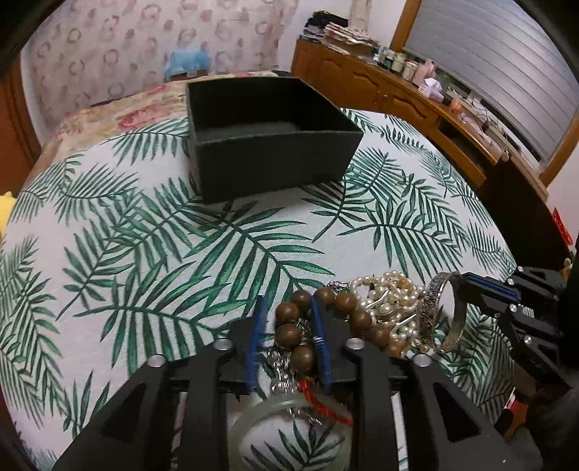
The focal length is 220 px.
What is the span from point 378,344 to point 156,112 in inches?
43.11

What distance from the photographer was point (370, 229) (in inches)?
7.08

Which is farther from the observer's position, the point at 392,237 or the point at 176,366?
the point at 392,237

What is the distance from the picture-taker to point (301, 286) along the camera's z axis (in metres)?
0.143

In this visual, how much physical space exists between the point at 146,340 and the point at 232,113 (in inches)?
8.93

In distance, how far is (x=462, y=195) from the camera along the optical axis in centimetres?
26.2

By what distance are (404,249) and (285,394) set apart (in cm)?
15.1

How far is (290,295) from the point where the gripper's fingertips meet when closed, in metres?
0.008

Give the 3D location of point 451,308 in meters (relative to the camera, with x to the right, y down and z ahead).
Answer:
(0.146, 0.055, 0.157)

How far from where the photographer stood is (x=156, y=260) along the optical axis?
0.428 ft

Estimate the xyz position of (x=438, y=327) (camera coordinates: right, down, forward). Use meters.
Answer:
(0.124, 0.067, 0.146)

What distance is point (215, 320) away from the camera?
0.397 ft

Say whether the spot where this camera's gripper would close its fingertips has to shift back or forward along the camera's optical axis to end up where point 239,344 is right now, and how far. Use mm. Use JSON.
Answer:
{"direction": "back", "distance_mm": 50}

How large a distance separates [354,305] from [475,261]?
199mm

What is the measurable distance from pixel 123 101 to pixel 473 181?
1.879 m

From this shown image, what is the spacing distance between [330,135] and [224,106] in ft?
0.433

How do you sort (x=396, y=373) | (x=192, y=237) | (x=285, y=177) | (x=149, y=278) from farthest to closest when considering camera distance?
(x=285, y=177)
(x=192, y=237)
(x=149, y=278)
(x=396, y=373)

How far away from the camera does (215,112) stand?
0.646ft

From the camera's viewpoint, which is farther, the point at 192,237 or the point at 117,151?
the point at 117,151

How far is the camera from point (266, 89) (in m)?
0.200

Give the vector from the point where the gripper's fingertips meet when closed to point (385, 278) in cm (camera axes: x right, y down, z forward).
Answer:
(6.6, -1.3, 1.0)

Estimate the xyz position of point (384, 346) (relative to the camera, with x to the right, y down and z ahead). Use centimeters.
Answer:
(5.2, 5.4, 10.5)

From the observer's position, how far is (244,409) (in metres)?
0.098

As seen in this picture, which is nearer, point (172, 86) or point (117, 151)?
point (117, 151)

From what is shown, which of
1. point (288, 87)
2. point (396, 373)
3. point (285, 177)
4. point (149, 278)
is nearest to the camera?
point (396, 373)

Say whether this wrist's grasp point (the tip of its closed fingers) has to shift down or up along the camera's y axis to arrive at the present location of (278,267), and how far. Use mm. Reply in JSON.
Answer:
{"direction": "up", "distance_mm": 21}

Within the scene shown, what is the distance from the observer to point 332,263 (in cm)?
15.6
